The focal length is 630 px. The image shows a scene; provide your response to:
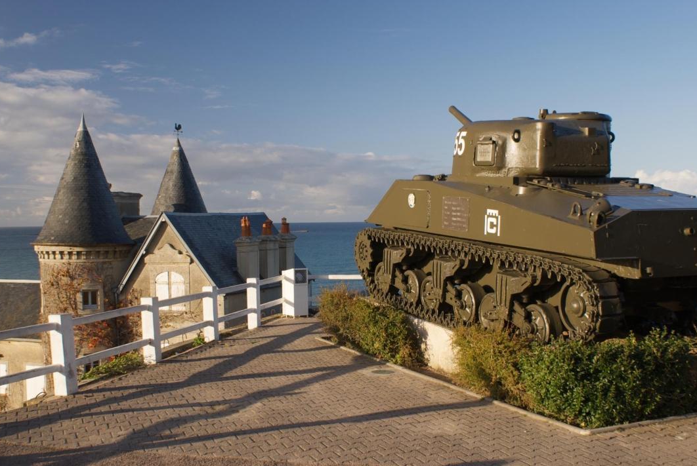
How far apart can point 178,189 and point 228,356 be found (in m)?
24.3

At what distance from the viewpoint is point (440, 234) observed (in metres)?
12.1

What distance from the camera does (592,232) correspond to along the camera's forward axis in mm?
8370

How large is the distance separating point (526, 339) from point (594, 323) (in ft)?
3.46

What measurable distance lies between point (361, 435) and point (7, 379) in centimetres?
469

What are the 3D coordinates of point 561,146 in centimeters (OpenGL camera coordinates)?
(376, 153, -1113)

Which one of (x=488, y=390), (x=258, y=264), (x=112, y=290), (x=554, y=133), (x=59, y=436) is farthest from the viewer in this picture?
(x=112, y=290)

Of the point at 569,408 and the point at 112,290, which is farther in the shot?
the point at 112,290

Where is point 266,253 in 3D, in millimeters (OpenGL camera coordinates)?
(-2900, -740, -22320)

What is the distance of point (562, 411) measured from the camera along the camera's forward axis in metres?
7.84

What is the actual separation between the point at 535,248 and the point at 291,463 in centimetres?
493

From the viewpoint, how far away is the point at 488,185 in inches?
448

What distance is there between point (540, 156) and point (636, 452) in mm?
5553

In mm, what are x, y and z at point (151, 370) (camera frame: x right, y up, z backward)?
(-3302, -2315, -10675)

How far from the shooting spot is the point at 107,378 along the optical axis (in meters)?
10.1

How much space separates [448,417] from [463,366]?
1.24 m

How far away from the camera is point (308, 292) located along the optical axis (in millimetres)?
17620

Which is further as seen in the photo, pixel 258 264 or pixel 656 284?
pixel 258 264

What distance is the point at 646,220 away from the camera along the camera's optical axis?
8630 mm

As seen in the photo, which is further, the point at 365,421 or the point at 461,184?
the point at 461,184

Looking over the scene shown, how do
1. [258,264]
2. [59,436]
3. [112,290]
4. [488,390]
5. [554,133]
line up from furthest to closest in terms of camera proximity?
1. [112,290]
2. [258,264]
3. [554,133]
4. [488,390]
5. [59,436]

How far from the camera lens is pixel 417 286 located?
42.6 ft

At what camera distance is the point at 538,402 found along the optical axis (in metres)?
8.09
